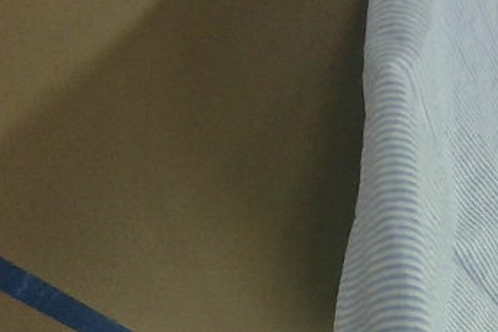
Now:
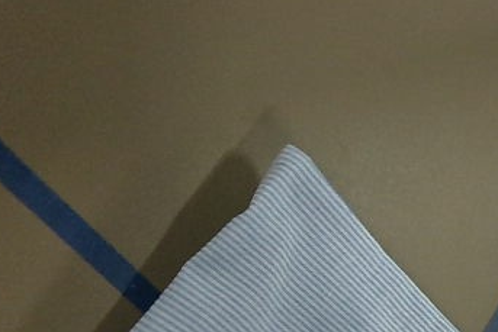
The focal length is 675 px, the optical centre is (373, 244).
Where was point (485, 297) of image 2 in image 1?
out of view
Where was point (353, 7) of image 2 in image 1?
out of view
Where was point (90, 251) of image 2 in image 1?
out of view
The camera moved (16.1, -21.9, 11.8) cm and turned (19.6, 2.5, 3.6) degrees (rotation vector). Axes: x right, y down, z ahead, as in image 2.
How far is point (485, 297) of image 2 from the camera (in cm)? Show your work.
In image 1: out of view, so can't triangulate
Estimated depth: about 36.8 cm
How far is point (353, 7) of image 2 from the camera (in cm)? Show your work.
In image 1: out of view, so can't triangulate
Estimated depth: about 31.6 cm
